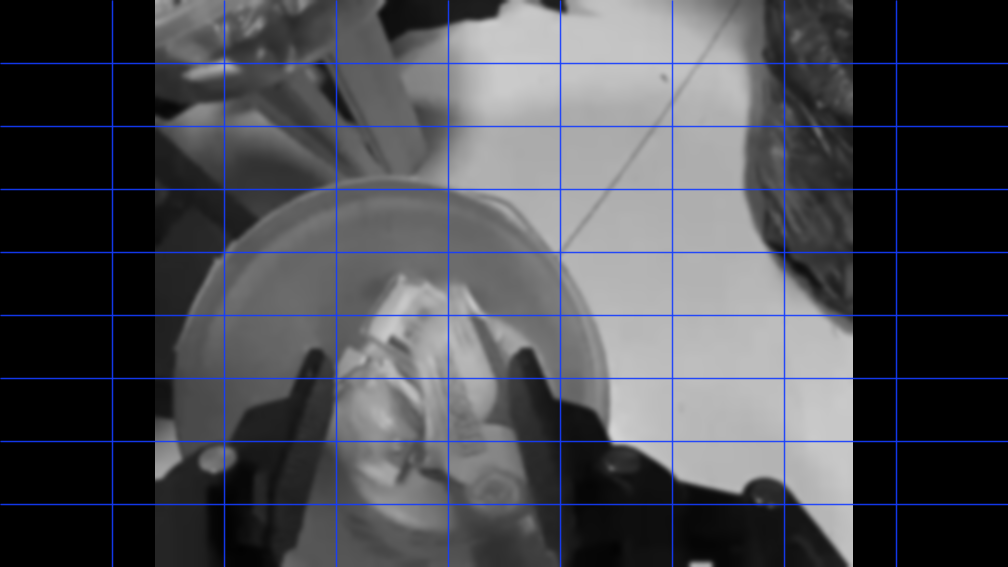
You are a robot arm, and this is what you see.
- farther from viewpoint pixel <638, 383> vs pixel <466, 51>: Pixel <466, 51>
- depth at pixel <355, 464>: 17.0 inches
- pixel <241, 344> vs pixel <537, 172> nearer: Pixel <241, 344>
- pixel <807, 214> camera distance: 18.0 inches
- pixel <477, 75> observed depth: 25.3 inches
